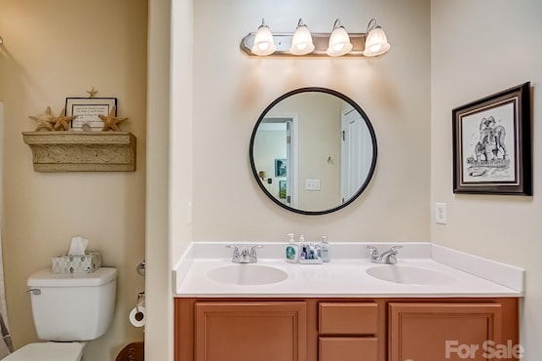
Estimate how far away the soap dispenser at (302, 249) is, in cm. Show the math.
Edges: (302, 234), (301, 260)
Real size ≈ 15.6 cm
Apparent size = sqrt((302 - 301)^2 + (260 - 234)^2) = 26 px
Focal length ≈ 280 px
Depth = focal length * real size / apparent size = 280 * 15.6 / 26 = 168.0 cm
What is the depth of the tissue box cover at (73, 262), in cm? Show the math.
Edges: (51, 264), (101, 261)
Real size ≈ 28.9 cm
Apparent size = sqrt((101 - 51)^2 + (264 - 261)^2) = 50 px
Depth = focal length * real size / apparent size = 280 * 28.9 / 50 = 161.8 cm
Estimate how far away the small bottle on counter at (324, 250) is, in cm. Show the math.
Edges: (323, 235), (325, 262)
Real size ≈ 16.4 cm
Apparent size = sqrt((325 - 323)^2 + (262 - 235)^2) = 27 px
Depth = focal length * real size / apparent size = 280 * 16.4 / 27 = 170.1 cm
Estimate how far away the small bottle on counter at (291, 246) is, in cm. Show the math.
Edges: (291, 233), (291, 263)
Real size ≈ 18.3 cm
Apparent size = 263 - 233 = 30 px
Depth = focal length * real size / apparent size = 280 * 18.3 / 30 = 170.8 cm
